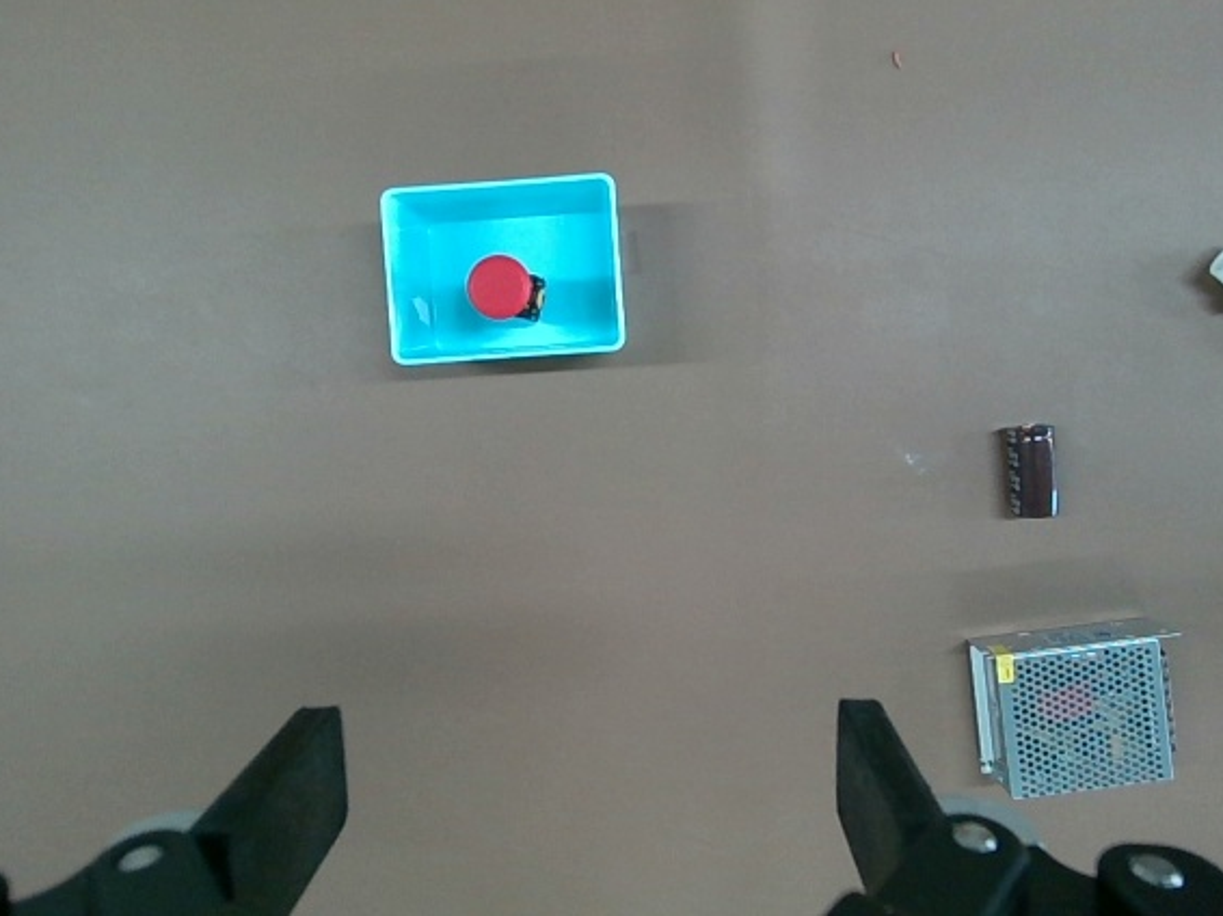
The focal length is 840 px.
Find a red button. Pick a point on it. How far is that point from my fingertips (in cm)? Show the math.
Where the fingertips would meet: pixel (595, 723), depth ≈ 16.4 cm
Red button: pixel (500, 279), depth ≈ 50.2 cm
Ahead = object depth − fingertip depth = 50.2 − 16.4 = 33.8 cm
Right of the fingertips ≈ -7.8 cm
Down from the fingertips ≈ -13.8 cm
Straight-line distance = √(ahead² + right² + down²) = √(33.8² + (-7.8)² + (-13.8)²) = 37.3 cm
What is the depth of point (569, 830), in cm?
59.1
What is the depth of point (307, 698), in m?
0.590
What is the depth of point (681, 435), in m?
0.581
